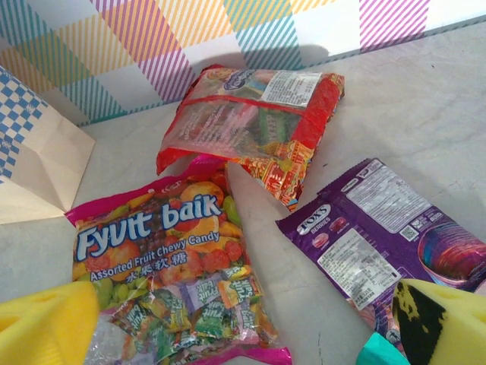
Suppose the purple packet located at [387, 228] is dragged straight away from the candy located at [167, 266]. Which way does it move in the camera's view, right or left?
right
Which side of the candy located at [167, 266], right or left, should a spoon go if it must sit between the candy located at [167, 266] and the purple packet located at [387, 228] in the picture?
right
